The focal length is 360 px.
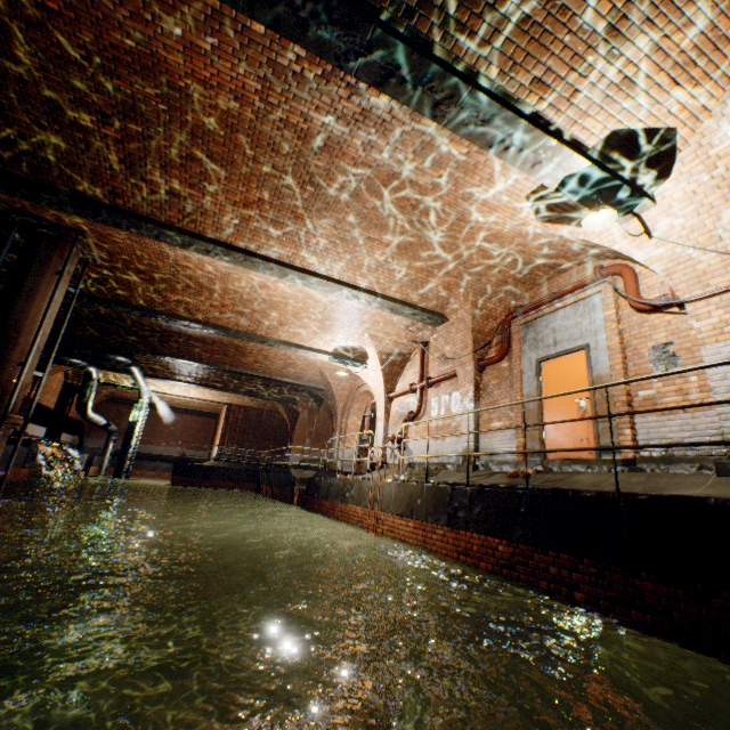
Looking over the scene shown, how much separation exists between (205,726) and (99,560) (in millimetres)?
15285

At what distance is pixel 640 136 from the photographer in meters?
4.79

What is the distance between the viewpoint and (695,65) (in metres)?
4.11

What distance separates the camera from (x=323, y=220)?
23.7 ft

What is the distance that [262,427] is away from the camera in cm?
2642

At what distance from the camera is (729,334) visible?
5.10 m

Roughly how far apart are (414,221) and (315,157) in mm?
2201

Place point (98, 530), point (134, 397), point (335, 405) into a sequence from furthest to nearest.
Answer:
point (134, 397) → point (98, 530) → point (335, 405)

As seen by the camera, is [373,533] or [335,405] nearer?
[373,533]

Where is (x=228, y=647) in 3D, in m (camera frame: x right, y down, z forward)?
(-4.04, 8.37, 10.82)

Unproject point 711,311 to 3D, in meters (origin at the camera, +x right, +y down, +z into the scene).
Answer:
(5.04, -0.77, 5.32)

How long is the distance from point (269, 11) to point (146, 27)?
170 cm

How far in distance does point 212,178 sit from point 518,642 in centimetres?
853

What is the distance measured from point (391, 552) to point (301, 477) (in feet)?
27.8

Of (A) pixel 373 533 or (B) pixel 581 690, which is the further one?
(A) pixel 373 533

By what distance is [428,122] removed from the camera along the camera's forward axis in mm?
4816

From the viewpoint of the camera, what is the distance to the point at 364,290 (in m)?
8.94

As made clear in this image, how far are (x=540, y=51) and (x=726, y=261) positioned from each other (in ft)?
12.9

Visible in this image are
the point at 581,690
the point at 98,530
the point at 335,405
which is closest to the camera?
the point at 581,690

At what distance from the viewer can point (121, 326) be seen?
554 inches

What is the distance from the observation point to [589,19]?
378 centimetres

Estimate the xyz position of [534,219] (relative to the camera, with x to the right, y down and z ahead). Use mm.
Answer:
(3018, -2591, 6504)

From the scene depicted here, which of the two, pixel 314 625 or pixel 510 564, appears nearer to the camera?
pixel 510 564
